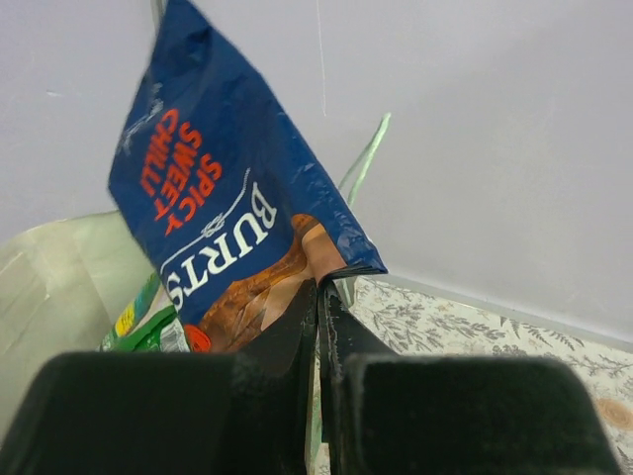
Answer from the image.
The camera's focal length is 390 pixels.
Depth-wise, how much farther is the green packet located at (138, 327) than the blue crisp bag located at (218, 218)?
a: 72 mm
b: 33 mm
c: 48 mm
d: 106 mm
a
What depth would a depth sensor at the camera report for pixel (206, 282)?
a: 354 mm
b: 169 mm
b
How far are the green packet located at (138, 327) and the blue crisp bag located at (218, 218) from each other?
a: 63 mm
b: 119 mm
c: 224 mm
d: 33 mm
b
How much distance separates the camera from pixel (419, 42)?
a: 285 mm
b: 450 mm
b
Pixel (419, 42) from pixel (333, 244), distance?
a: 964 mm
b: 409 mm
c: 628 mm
b
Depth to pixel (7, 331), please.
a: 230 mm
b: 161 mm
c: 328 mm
a
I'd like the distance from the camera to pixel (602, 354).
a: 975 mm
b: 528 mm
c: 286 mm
b
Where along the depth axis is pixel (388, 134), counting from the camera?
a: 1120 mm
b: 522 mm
b
